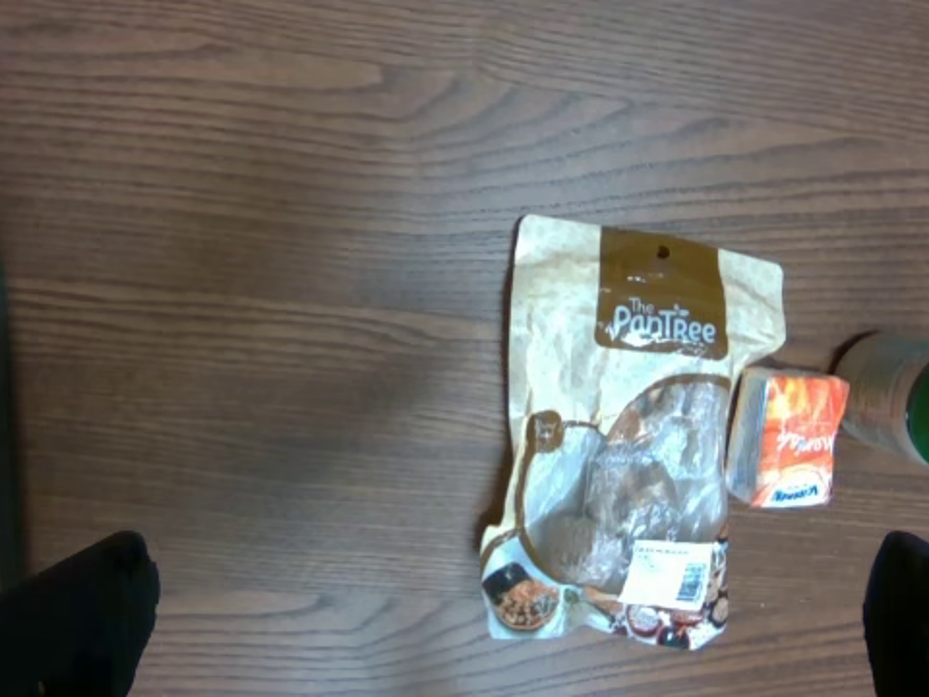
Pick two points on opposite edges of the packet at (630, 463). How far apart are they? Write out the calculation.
Real size ≈ 21.4 cm
Edge pixels: (611, 631), (656, 235)
Size in the image = √((656 − 611)² + (631 − 235)²) = 399 px
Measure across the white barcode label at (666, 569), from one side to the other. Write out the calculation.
Real size ≈ 3.6 cm
Edge pixels: (662, 607), (670, 542)
Size in the image = √((670 − 662)² + (607 − 542)²) = 65 px
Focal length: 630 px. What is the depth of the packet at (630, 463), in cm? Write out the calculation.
Depth = focal length × real size / size in the image = 630 × 21.4 / 399 = 33.8 cm
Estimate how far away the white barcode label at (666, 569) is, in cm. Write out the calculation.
Depth = focal length × real size / size in the image = 630 × 3.6 / 65 = 34.9 cm
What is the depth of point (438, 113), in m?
0.321
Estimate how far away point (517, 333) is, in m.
0.326
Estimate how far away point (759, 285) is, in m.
0.344
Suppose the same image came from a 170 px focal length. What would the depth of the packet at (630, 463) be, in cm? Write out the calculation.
Depth = focal length × real size / size in the image = 170 × 21.4 / 399 = 9.1 cm
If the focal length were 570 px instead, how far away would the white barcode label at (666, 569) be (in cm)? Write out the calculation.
Depth = focal length × real size / size in the image = 570 × 3.6 / 65 = 31.6 cm
